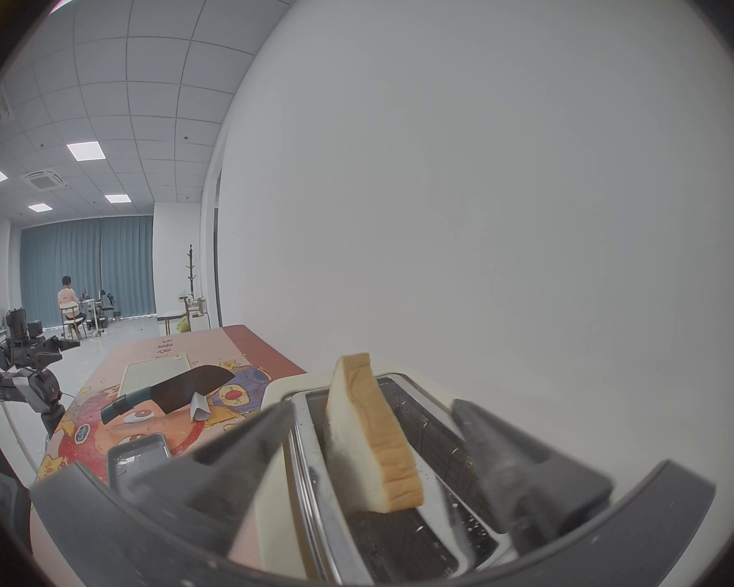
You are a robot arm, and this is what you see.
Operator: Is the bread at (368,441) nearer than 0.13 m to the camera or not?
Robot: yes
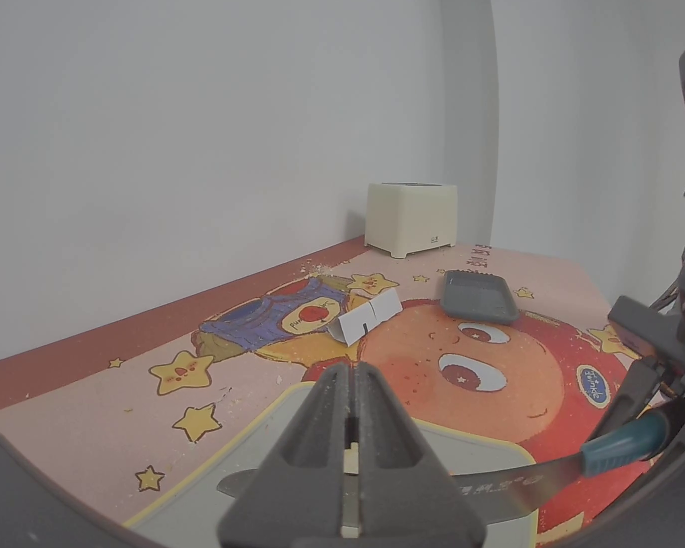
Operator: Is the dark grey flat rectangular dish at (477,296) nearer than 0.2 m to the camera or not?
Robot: no
